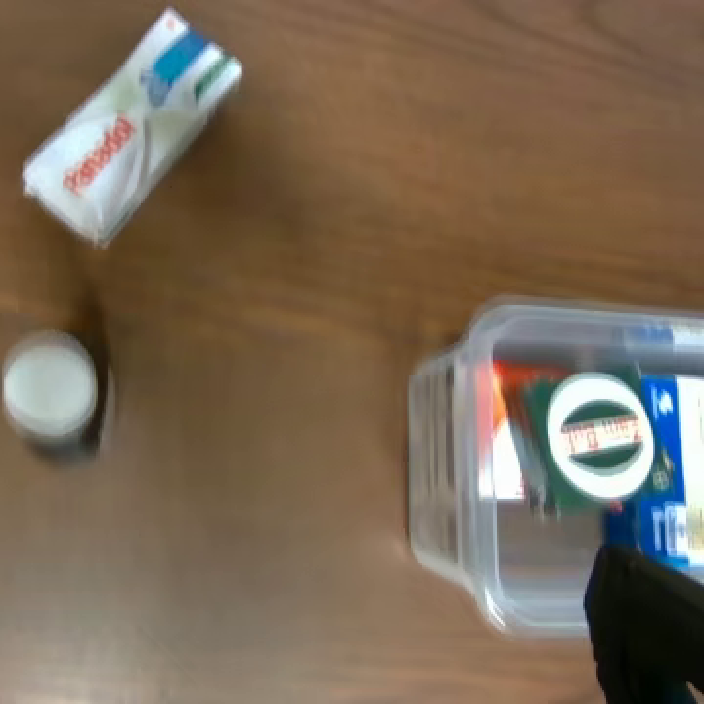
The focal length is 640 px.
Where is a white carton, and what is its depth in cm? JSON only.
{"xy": [94, 169], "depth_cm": 31.9}
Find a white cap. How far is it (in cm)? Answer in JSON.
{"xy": [51, 372], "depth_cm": 21.8}
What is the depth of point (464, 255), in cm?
38.6
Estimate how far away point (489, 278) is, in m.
0.386
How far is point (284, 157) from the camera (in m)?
0.373
